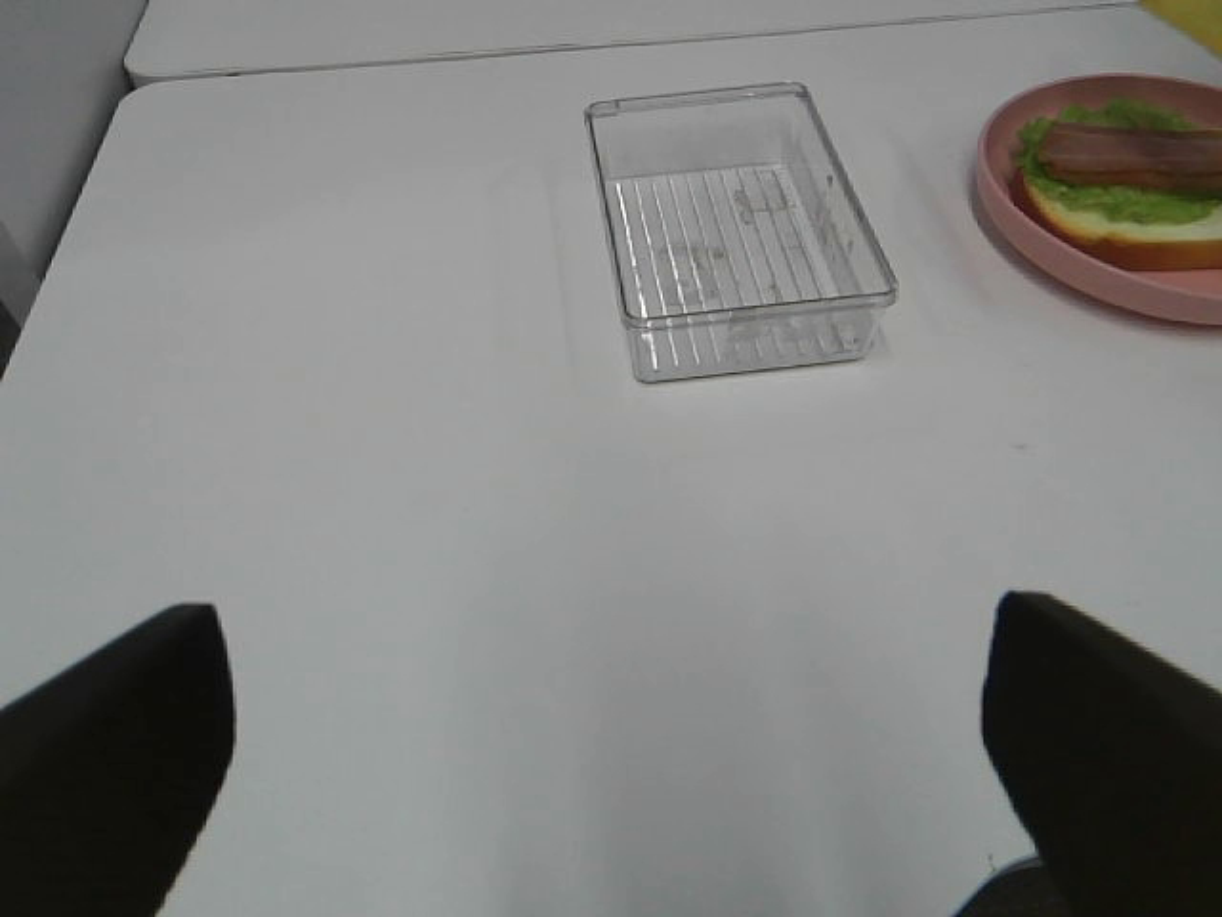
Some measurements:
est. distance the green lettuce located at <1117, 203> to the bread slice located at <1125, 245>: 31 mm
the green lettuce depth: 520 mm
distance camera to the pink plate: 473 mm
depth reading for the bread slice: 503 mm
